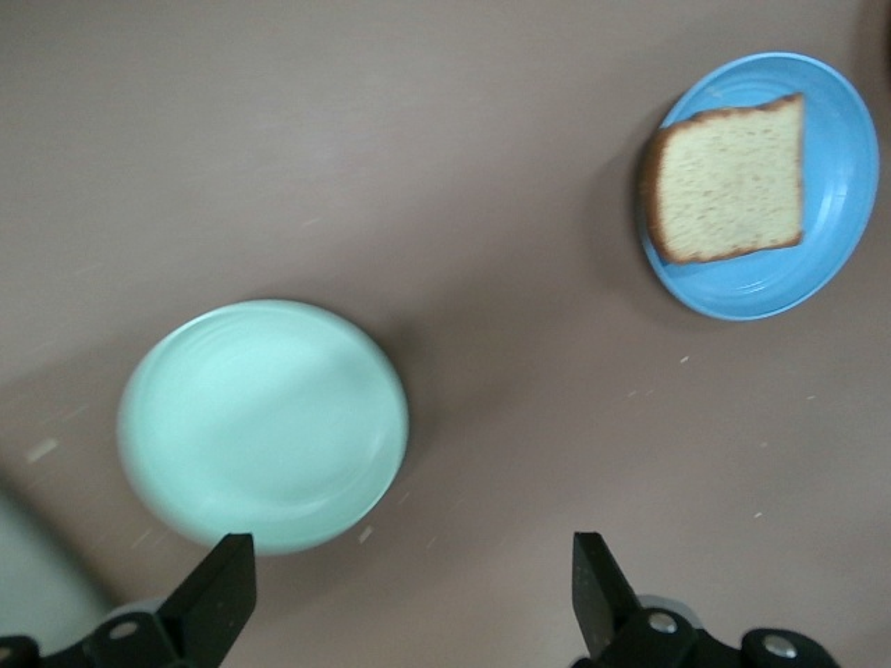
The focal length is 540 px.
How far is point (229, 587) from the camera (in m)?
0.13
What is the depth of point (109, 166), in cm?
36.1
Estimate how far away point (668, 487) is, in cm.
50.0
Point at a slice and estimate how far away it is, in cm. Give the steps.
Pixel: (721, 191)
Edges: (715, 110), (743, 254)
Size in pixels = √((743 - 715)² + (254 - 110)²) = 147 px
Physical size ≈ 10.9 cm
Distance from the camera = focal length × physical size / size in pixels = 540 × 10.9 / 147 = 40.0 cm
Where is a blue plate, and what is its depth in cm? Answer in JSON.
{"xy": [753, 285], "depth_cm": 44.8}
